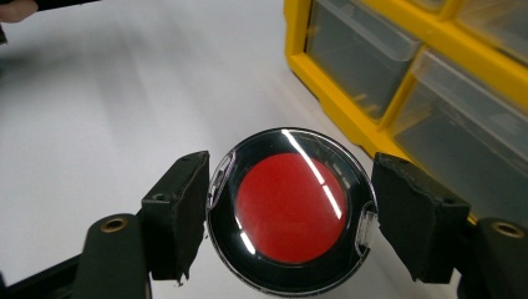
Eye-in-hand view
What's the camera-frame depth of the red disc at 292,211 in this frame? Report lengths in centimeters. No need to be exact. 8 cm
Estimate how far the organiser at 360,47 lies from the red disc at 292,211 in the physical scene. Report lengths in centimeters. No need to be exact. 18 cm
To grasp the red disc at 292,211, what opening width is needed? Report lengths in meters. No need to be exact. 0.03 m
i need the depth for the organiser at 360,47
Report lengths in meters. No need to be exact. 0.22 m
